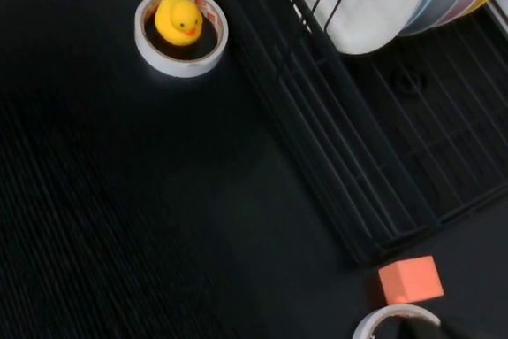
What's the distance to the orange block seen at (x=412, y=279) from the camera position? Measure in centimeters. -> 48.6 centimeters
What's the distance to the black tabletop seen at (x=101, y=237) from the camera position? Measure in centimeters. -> 47.8 centimeters
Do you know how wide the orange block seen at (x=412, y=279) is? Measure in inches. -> 2.1 inches
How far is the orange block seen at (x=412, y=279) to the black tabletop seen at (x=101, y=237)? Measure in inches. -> 11.1 inches
